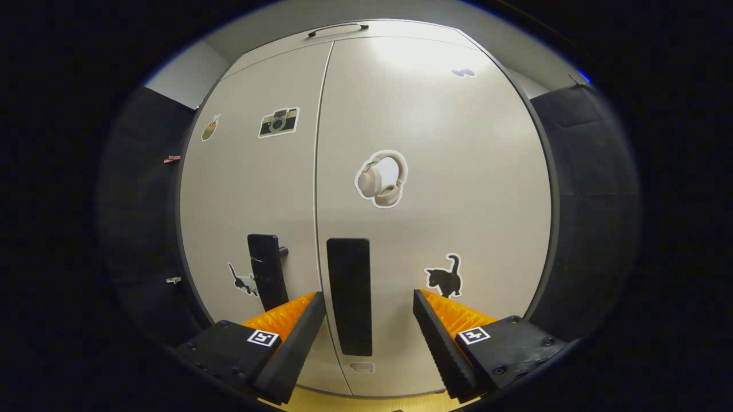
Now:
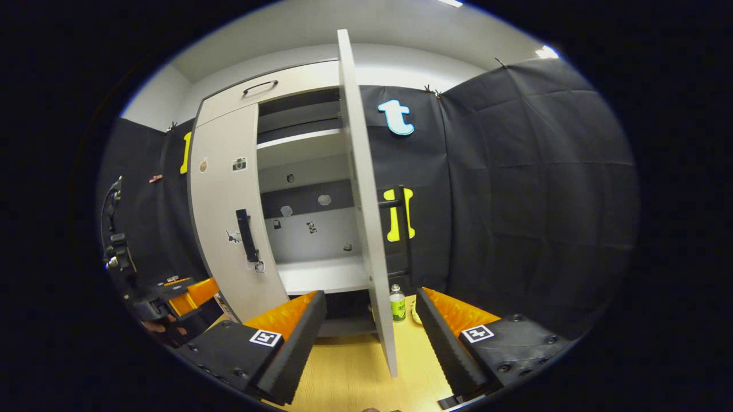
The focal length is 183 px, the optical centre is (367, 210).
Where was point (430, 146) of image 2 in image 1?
hidden
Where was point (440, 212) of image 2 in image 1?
hidden
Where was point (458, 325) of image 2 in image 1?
on the gripper
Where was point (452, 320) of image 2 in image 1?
on the gripper
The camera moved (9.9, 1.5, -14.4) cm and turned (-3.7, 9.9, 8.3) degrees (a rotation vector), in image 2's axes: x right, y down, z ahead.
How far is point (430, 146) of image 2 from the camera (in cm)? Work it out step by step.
Match in image 1: hidden, so can't triangulate
Depth by eye ≈ 92.0 cm
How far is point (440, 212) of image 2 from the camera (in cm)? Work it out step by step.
Match in image 1: hidden, so can't triangulate
Depth by eye ≈ 95.2 cm
